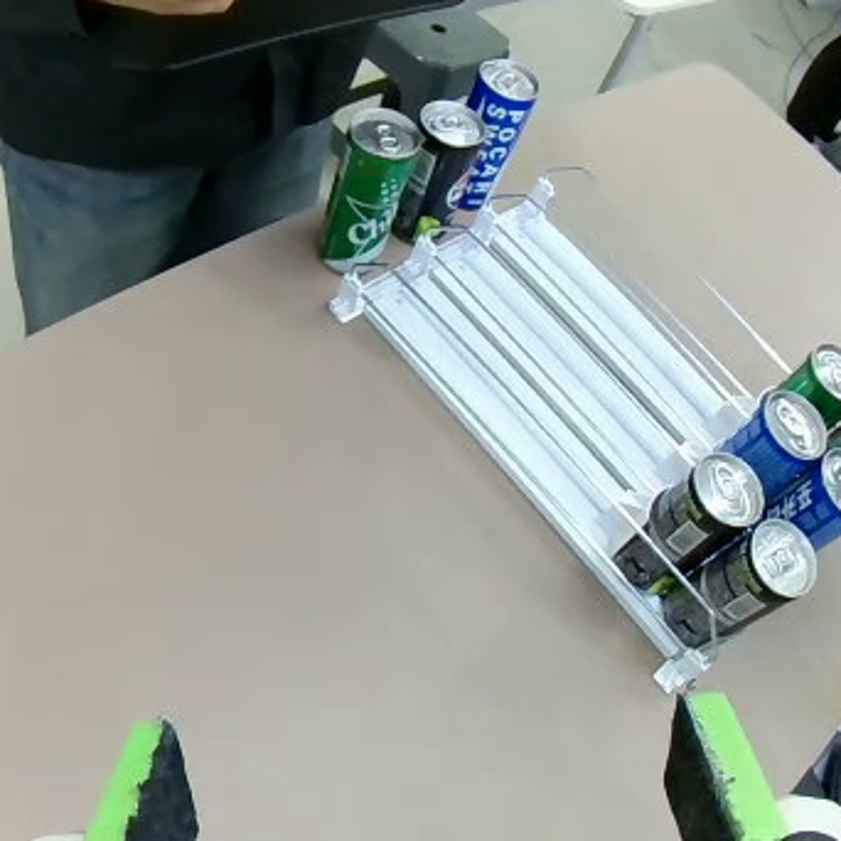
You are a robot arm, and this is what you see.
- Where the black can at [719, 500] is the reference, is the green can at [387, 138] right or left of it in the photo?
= left
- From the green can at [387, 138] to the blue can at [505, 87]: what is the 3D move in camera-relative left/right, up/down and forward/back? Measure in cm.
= right 9.4 / up 6.8 / forward 5.3
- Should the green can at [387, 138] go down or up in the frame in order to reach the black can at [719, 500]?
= down
